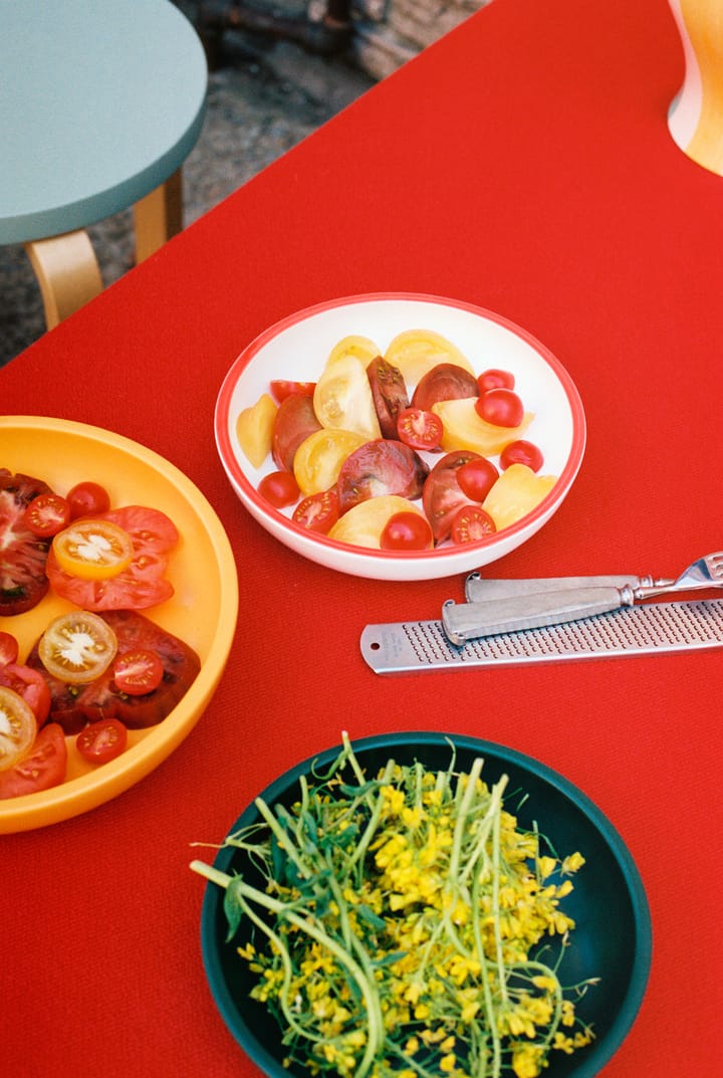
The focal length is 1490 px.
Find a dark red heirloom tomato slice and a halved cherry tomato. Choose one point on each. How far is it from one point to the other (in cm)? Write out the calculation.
Dark red heirloom tomato slice: pixel (108, 692), depth ≈ 80.1 cm
Halved cherry tomato: pixel (92, 549), depth ≈ 84.0 cm
Difference across the image ≈ 7.9 cm
Depth difference = 84.0 - 80.1 = 3.9 cm
Total distance = √(difference across the image² + depth difference²) = √(7.9² + 3.9²) = 8.8 cm
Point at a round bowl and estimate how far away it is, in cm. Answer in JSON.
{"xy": [381, 326], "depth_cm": 99.2}
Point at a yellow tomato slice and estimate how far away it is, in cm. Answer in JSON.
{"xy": [474, 428], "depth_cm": 93.2}
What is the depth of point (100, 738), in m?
0.79
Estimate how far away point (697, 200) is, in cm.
114.8
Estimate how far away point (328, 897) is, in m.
0.70
